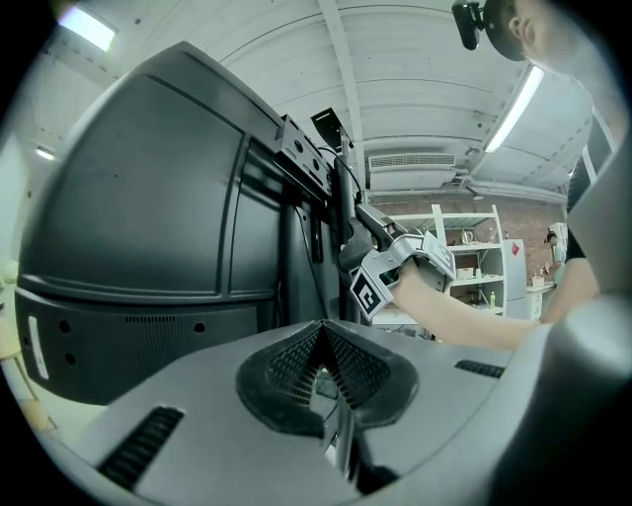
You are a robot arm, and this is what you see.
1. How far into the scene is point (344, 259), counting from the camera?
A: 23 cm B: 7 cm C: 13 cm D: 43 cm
A: 23 cm
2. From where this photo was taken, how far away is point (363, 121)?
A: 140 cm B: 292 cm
A: 140 cm
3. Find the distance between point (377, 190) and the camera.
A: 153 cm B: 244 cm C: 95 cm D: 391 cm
B: 244 cm
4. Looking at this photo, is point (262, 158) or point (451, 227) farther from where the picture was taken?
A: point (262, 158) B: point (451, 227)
B: point (451, 227)
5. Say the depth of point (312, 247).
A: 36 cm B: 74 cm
A: 36 cm
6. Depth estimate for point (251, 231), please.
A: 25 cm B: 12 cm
A: 25 cm
